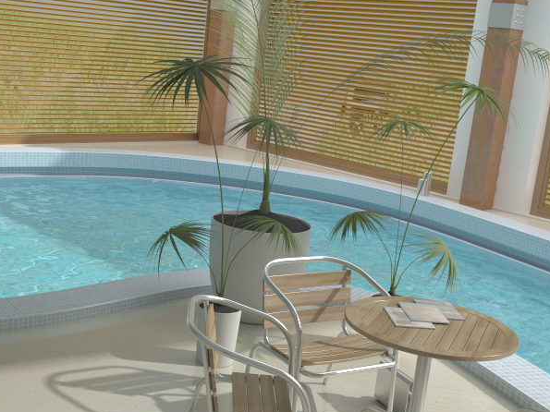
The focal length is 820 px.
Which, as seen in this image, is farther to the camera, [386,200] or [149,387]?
[386,200]

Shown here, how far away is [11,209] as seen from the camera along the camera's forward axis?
872 cm

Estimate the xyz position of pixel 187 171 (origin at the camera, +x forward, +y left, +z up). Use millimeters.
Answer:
(11424, 1231, 484)

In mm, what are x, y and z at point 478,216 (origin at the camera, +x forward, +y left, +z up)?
(9461, -2287, -123)

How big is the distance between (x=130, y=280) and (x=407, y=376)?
7.38ft

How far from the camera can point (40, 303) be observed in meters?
4.96

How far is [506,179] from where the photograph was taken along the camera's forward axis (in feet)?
34.0

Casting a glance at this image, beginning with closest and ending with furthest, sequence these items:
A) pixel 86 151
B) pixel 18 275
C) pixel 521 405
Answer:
pixel 521 405, pixel 18 275, pixel 86 151

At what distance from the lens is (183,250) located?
785 cm

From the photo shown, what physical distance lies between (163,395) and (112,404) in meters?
0.28

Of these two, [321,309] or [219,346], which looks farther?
[321,309]

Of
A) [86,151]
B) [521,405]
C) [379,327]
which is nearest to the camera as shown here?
[379,327]

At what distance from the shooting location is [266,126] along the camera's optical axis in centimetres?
416

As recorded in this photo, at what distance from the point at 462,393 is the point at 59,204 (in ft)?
19.3

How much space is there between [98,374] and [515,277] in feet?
17.2

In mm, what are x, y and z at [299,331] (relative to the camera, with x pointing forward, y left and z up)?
(3700, -107, -564)

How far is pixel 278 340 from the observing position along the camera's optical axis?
16.6ft

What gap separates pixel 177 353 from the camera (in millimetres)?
4653

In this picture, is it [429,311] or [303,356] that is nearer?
[429,311]

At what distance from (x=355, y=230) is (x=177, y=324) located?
126 centimetres

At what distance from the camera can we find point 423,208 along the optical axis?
33.3ft

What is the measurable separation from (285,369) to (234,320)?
0.43m

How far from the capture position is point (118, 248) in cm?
765
